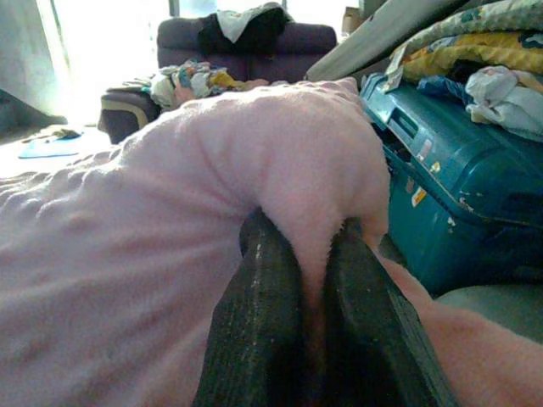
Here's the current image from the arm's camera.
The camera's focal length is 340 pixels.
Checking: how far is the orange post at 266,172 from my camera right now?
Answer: no orange post visible
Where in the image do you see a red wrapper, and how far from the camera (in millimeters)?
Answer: red wrapper not found
Point to any fabric, then give the depth in millimeters.
Answer: 279,161, 83mm
